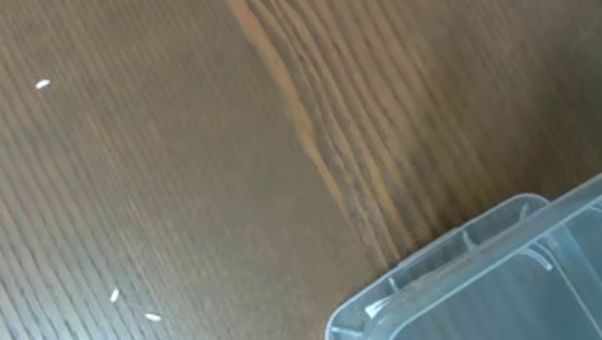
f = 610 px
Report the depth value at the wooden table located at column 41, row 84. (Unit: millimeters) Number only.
320
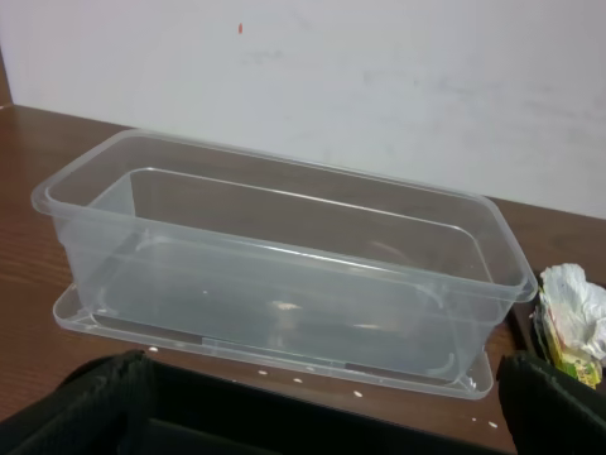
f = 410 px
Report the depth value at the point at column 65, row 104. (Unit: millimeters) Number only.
659
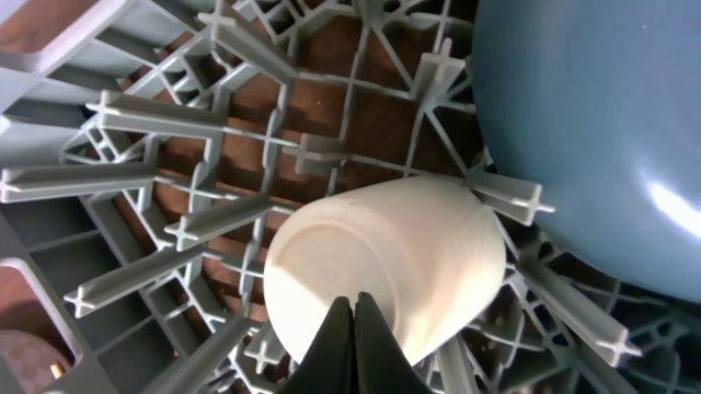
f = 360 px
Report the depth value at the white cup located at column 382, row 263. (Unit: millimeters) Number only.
100
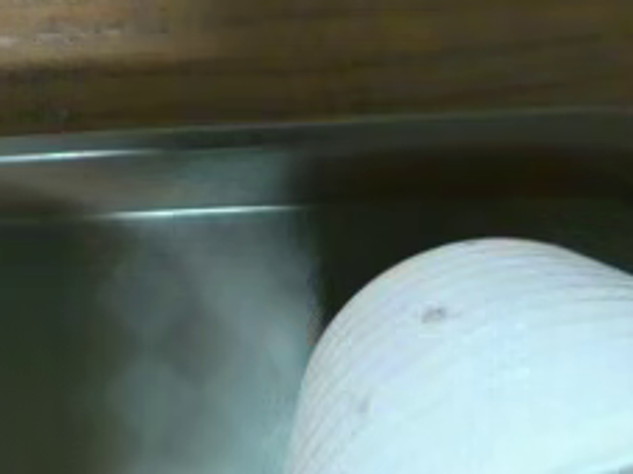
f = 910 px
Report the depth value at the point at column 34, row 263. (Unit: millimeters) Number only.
153
